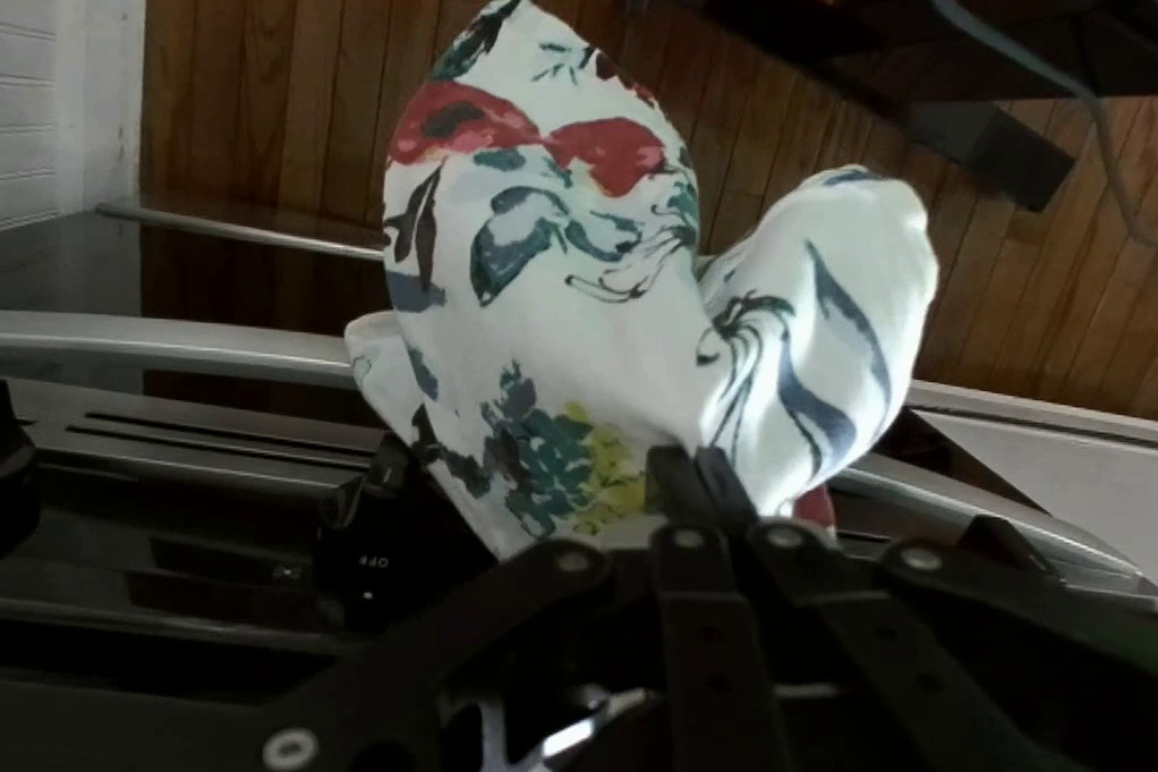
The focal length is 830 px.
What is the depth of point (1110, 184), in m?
1.08
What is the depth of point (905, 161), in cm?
107.5
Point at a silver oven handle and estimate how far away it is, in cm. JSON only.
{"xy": [81, 333], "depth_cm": 36.2}
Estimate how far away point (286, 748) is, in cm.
8.5
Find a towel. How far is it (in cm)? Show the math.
Location: (545, 298)
Endpoints: (383, 217), (868, 451)
Span in the image = √((868 − 383)² + (451 − 217)²) = 538 px
Actual span ≈ 11.3 cm
Depth = focal length × actual span ÷ span in the image = 830 × 11.3 ÷ 538 = 17.4 cm
